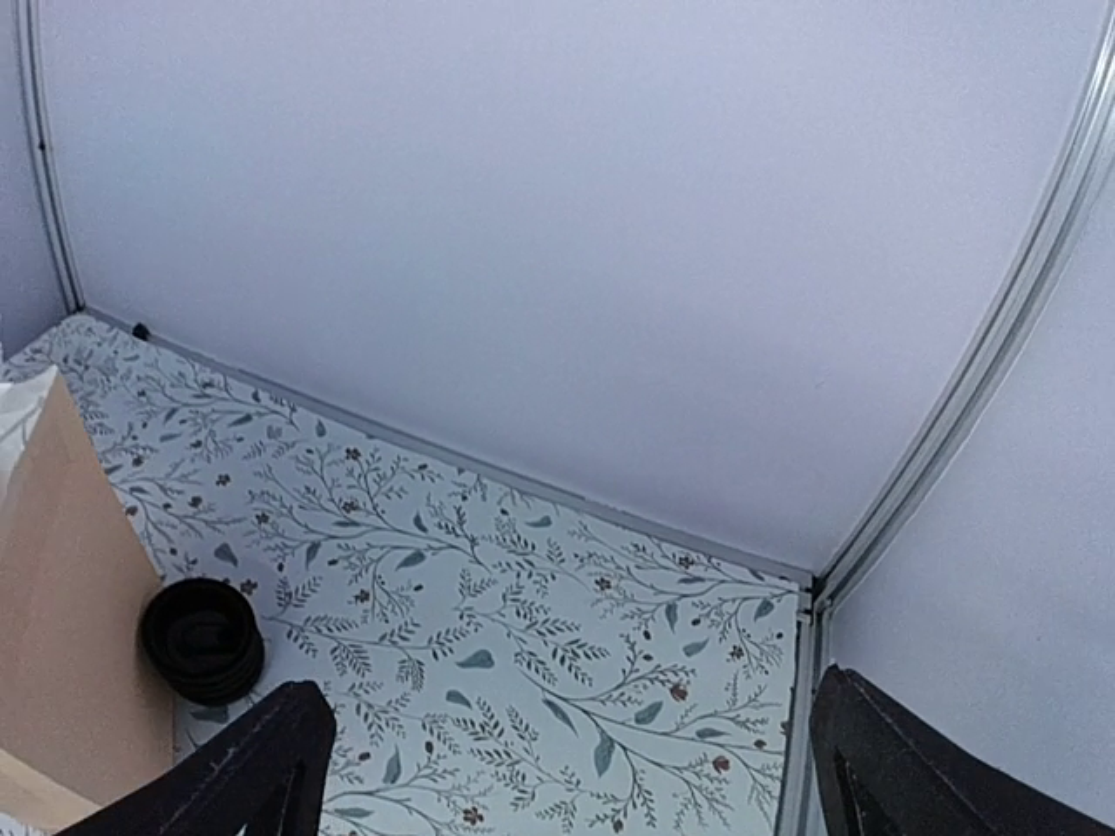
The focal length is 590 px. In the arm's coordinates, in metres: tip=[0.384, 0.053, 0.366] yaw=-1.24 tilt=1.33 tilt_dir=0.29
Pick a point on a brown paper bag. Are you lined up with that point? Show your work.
Brown paper bag: at (87, 718)
Where the gripper would land if lowered vertically: below the picture
Offset right in the picture ≈ -0.241 m
Offset up in the picture ≈ 0.034 m
Picture right, in the arm's axes = (cos(yaw), sin(yaw)) = (cos(-1.24), sin(-1.24)) = (0.325, -0.946)
Picture up, in the arm's axes = (-sin(yaw), cos(yaw)) = (0.946, 0.325)
Move = offset right · picture right + offset up · picture up = -0.241 · (0.325, -0.946) + 0.034 · (0.946, 0.325) = (-0.046, 0.239) m
Goal = tip + move = (0.384, 0.053) + (-0.046, 0.239) = (0.338, 0.292) m
Distance to move = √((-0.046)² + 0.239²) = 0.243 m
Lined up (within 0.02 m)? 0.243 ≥ 0.02, so no
